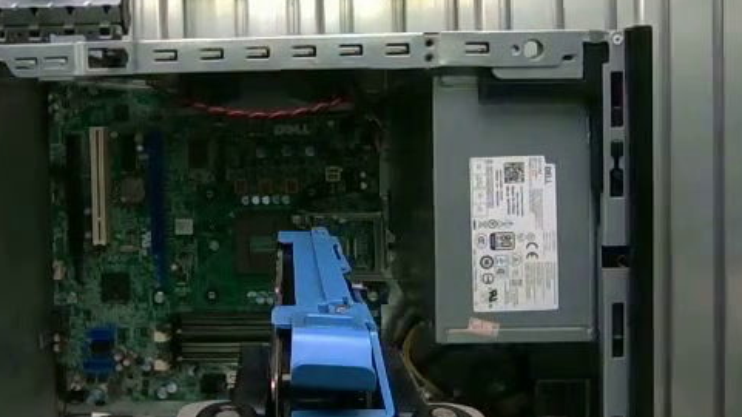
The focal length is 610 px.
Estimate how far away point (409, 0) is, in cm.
45.6
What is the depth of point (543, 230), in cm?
30.2
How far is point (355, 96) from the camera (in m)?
0.425
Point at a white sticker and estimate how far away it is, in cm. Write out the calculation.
Pixel: (512, 189)
Opposite edges: (512, 156), (516, 311)
Size in pixels = √((516 − 512)² + (311 − 156)²) = 155 px
Actual size ≈ 7.7 cm
Distance from the camera = focal length × actual size ÷ size in pixels = 610 × 7.7 ÷ 155 = 30.3 cm
